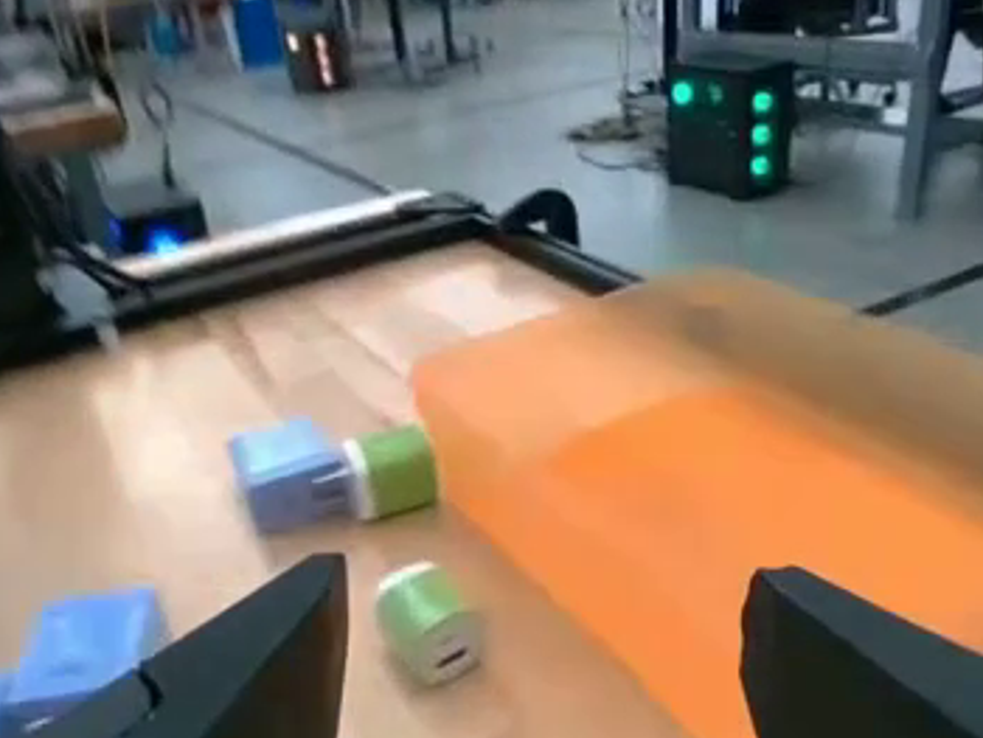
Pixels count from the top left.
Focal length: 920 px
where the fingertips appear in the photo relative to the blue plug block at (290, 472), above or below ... Below.
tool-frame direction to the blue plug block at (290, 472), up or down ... Down.
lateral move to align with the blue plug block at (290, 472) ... Left 9.2 centimeters.
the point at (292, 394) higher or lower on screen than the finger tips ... Higher.
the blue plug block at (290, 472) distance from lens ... 42.2 centimeters.
